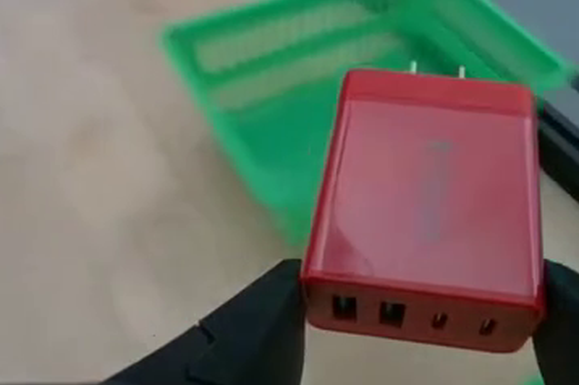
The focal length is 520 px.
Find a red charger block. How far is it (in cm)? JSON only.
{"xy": [421, 267], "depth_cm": 10.2}
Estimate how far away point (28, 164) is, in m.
0.24
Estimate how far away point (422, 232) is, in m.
0.11
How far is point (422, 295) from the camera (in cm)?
9.9
